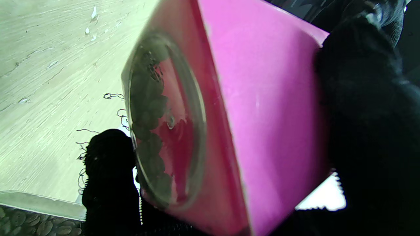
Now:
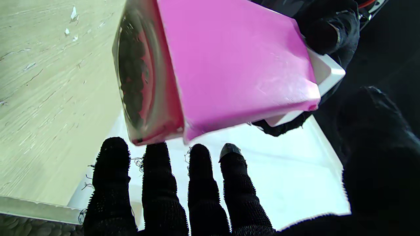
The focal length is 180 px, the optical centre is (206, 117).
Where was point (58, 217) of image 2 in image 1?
[77, 215]
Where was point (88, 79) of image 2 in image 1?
[102, 78]
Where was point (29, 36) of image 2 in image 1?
[53, 35]
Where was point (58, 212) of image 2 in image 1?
[76, 210]
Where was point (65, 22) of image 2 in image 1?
[86, 21]
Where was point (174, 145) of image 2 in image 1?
hidden
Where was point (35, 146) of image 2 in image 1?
[51, 142]
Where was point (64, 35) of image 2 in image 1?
[85, 34]
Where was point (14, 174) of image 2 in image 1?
[31, 170]
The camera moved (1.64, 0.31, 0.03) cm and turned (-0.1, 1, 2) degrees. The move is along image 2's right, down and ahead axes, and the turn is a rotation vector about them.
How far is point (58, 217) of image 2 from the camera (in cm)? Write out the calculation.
Same point in image 1: (77, 215)
Lens distortion: small
With the camera's turn undone = (77, 215) rotated by (0.1, -1, -2) degrees = (76, 220)
Shift in x = 76 - 58 = 18 px
Pixels from centre = 76 - 206 = -130 px
Depth = (focal length × move right - pixels from centre × move ahead) / shift = (180 × 1.64 - (-130) × 0.03) / 18 = (295.2 - (-3.9)) / 18 = 299.1 / 18 = 16.6 cm
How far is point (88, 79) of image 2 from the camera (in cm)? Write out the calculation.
Same point in image 1: (102, 78)
Lens distortion: small
With the camera's turn undone = (102, 78) rotated by (0.1, -1, -2) degrees = (96, 81)
Shift in x = 96 - 88 = 8 px, too small to triangulate
Estimated depth ≈ 33.1 cm
